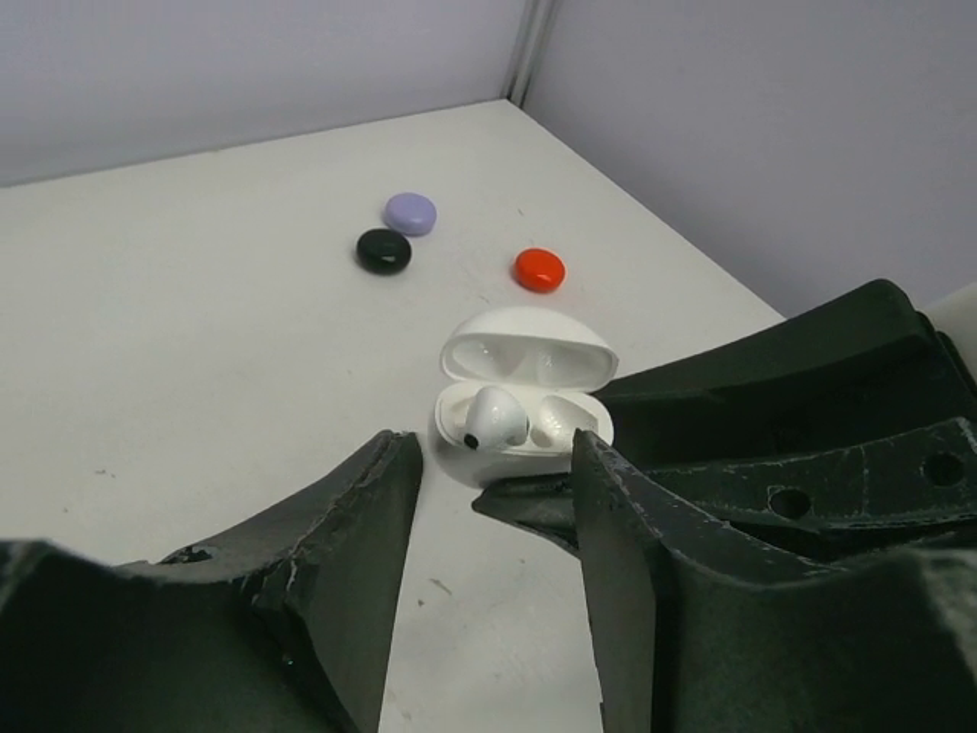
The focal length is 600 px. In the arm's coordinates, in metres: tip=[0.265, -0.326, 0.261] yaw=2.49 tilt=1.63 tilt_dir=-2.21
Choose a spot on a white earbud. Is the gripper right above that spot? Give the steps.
White earbud: pixel (496, 423)
Going straight down, the gripper lands at: (489, 444)
Gap right in the image ~ 0.000 m
Gap up in the image ~ 0.002 m
Image right, in the arm's axes = (cos(yaw), sin(yaw)) = (cos(2.49), sin(2.49)) = (-0.795, 0.606)
Image up, in the arm's axes = (-sin(yaw), cos(yaw)) = (-0.606, -0.795)
Move = gap right * image right + gap up * image up = 0.000 * (-0.795, 0.606) + 0.002 * (-0.606, -0.795) = (-0.001, -0.002) m
Goal = tip + move = (0.265, -0.326) + (-0.001, -0.002) = (0.264, -0.328) m
Length of the move = sqrt((-0.001)**2 + (-0.002)**2) = 0.002 m
Lined up (within 0.02 m)? 0.002 < 0.02, so yes
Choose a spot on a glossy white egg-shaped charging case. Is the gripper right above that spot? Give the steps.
Glossy white egg-shaped charging case: pixel (541, 355)
Going straight down, the gripper lands at: (489, 444)
Gap right in the image ~ 0.010 m
Gap up in the image ~ 0.020 m
Image right, in the arm's axes = (cos(yaw), sin(yaw)) = (cos(2.49), sin(2.49)) = (-0.795, 0.606)
Image up, in the arm's axes = (-sin(yaw), cos(yaw)) = (-0.606, -0.795)
Move = gap right * image right + gap up * image up = 0.010 * (-0.795, 0.606) + 0.020 * (-0.606, -0.795) = (-0.020, -0.010) m
Goal = tip + move = (0.265, -0.326) + (-0.020, -0.010) = (0.245, -0.336) m
Length of the move = sqrt((-0.020)**2 + (-0.010)**2) = 0.022 m
Lined up (within 0.02 m)? 0.022 >= 0.02, so no
